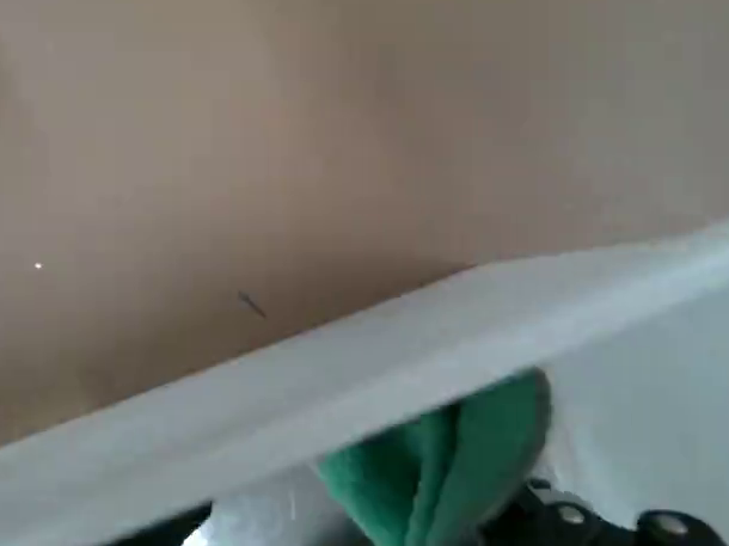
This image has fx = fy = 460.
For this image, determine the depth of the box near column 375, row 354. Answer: 100mm.
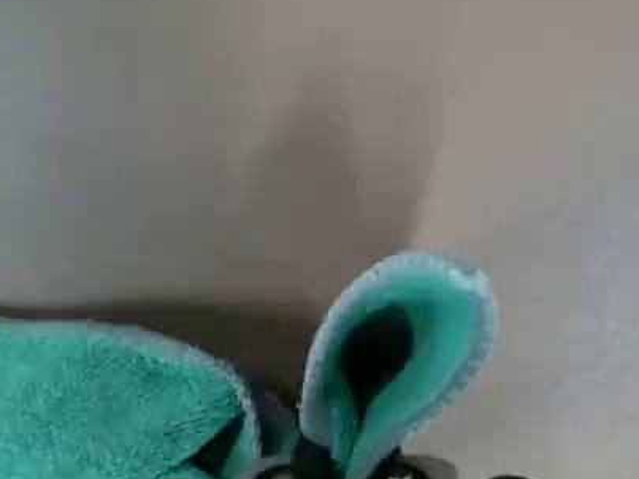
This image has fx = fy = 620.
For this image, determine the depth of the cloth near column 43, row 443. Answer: 171mm.
